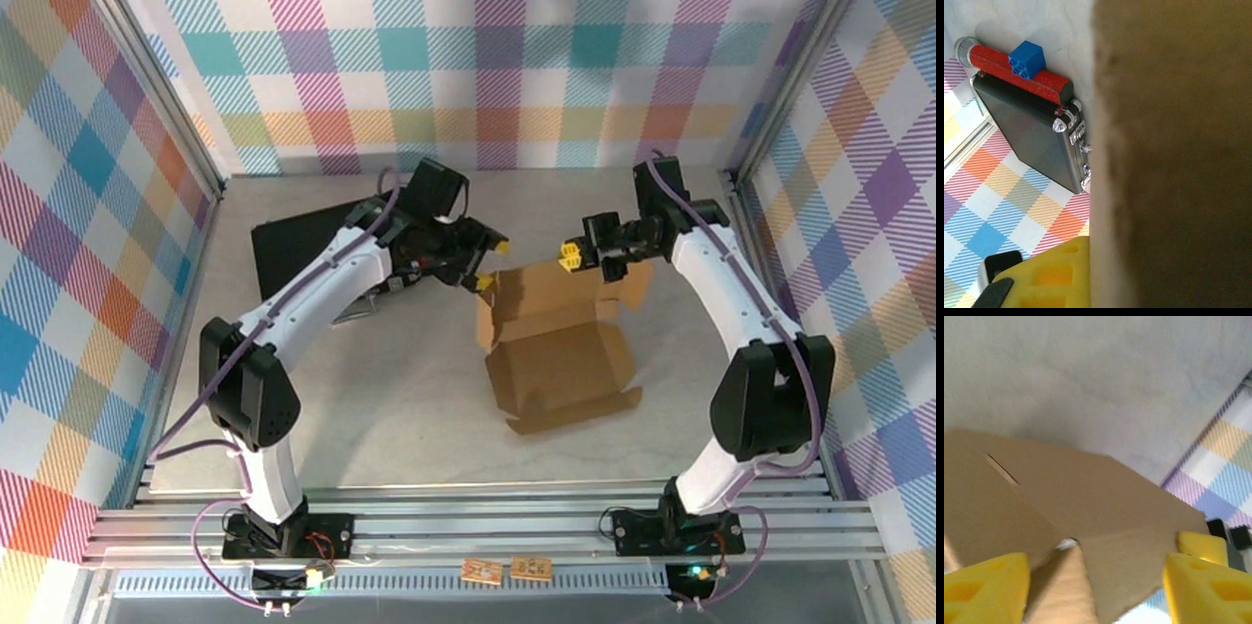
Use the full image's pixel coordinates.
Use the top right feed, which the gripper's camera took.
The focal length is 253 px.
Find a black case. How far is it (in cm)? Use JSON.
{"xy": [1030, 138], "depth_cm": 47.6}
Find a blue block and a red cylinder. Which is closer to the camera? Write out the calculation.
Blue block: pixel (1027, 58), depth: about 34.6 cm
Red cylinder: pixel (994, 61), depth: about 39.7 cm
Depths: 34.6 < 39.7
Closer: blue block
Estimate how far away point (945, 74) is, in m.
0.56
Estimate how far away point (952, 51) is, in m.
0.53
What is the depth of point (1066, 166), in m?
0.49
